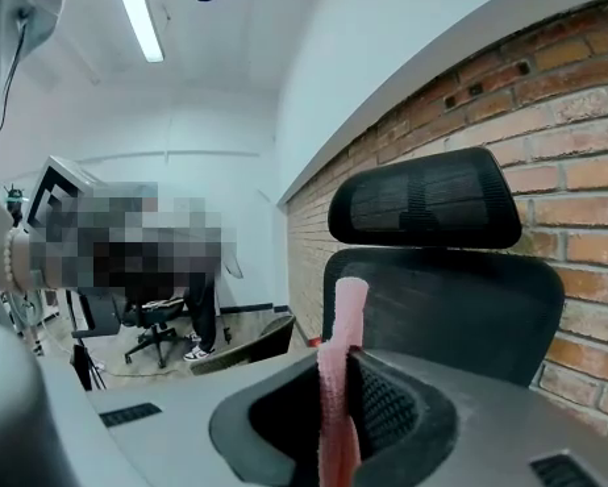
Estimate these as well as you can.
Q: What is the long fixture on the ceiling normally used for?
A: It is normally used to light the room.
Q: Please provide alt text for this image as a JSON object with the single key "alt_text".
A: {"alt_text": "A fuzzy pink strip in the foreground, with a black mesh office chair and a brick wall behind it"}
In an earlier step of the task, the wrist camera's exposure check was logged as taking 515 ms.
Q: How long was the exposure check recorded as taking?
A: 515 ms
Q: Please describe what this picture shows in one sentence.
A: The picture shows a soft pink strip of material in front of a dark opening, with a black mesh-backed chair beside a brick wall and a pixelated figure in the background.
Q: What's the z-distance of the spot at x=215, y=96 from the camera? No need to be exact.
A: Depth: 252cm.
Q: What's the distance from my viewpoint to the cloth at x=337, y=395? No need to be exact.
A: It's about 9cm away.
